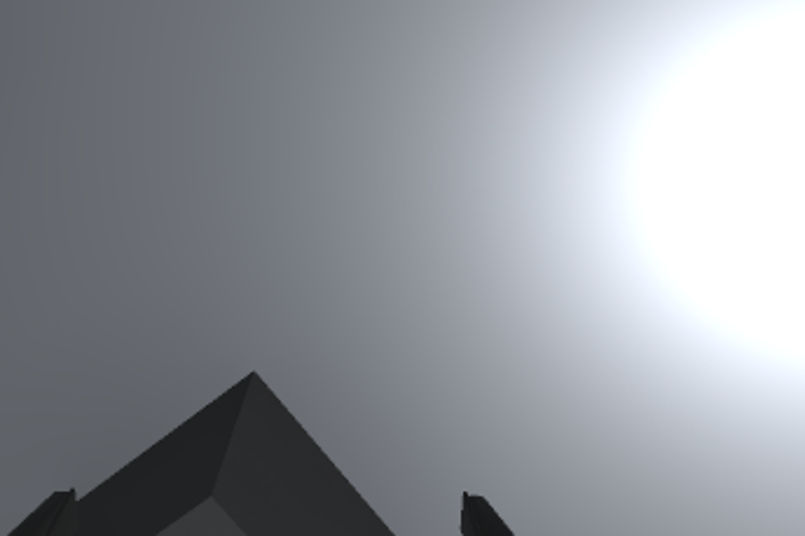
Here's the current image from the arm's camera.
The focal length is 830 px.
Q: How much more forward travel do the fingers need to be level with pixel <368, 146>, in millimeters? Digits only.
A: 34
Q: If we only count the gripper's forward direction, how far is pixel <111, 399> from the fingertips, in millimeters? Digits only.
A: 33
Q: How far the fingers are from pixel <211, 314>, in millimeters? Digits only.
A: 46
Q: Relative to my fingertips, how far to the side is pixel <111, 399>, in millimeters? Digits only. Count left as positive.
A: +38
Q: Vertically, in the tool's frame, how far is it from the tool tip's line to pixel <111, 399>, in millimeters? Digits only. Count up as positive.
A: +8
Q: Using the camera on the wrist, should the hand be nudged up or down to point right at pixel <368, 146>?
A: up
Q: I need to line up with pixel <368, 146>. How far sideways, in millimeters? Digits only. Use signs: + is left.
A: -20
